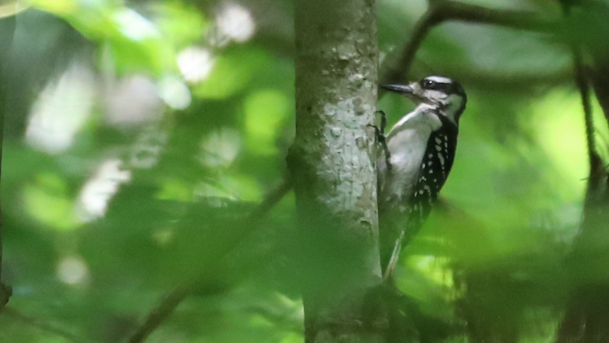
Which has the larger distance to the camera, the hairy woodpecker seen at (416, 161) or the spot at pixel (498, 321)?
The hairy woodpecker seen at (416, 161)

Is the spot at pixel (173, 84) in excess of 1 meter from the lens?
No

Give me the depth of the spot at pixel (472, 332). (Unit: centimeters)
61 centimeters

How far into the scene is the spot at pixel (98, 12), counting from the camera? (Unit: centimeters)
72 centimeters

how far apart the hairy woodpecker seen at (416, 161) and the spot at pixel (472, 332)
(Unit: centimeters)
58 centimeters

